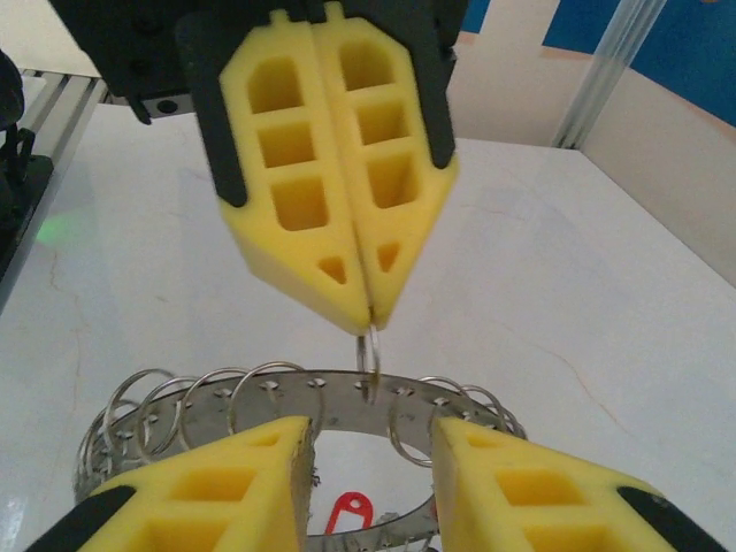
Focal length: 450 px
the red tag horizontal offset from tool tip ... 9 mm left
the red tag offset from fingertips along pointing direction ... 98 mm
